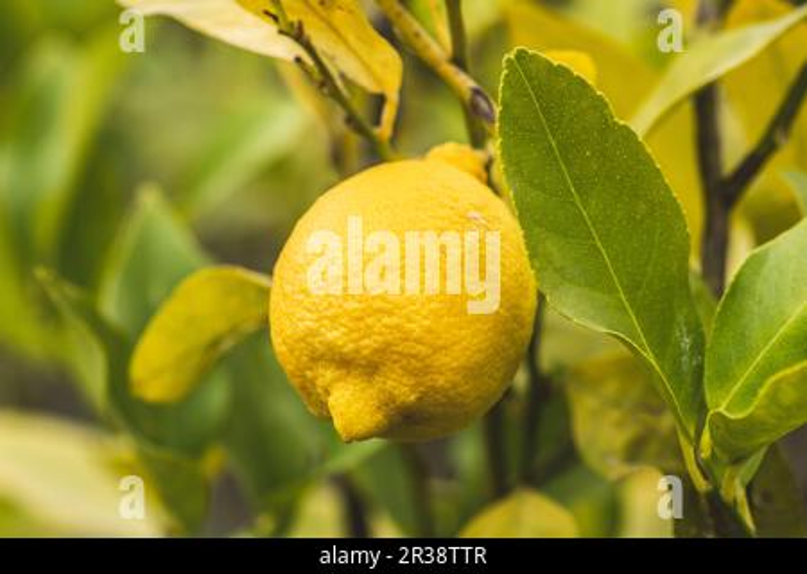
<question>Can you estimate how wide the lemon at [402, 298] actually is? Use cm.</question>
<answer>Around 6.5 cm</answer>
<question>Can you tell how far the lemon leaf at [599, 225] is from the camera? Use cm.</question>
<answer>Around 54.1 cm</answer>
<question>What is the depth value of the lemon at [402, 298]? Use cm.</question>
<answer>Around 52.9 cm</answer>
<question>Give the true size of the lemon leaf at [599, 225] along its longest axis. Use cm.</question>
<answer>Around 10.7 cm</answer>
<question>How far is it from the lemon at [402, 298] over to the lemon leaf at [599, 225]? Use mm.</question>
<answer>Around 55 mm</answer>
